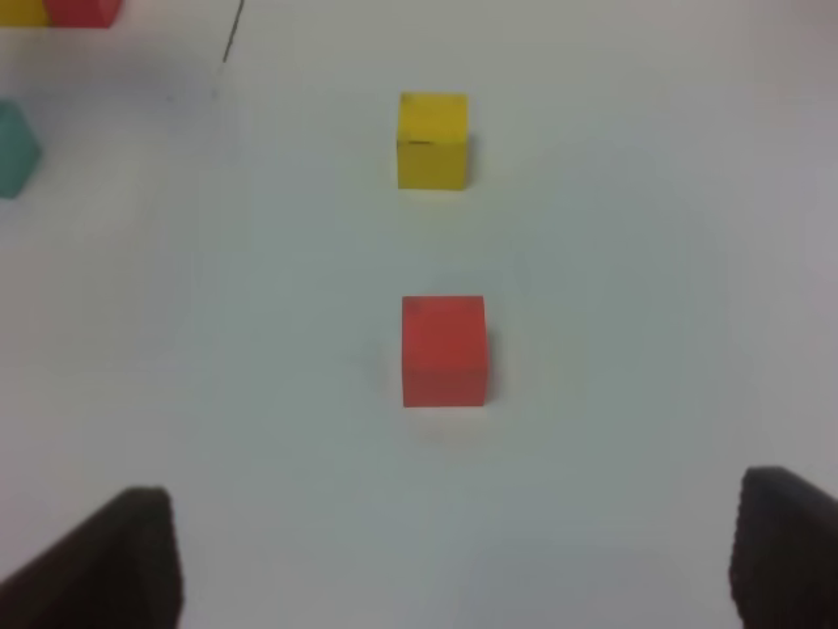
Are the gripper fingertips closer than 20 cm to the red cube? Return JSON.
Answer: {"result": false}
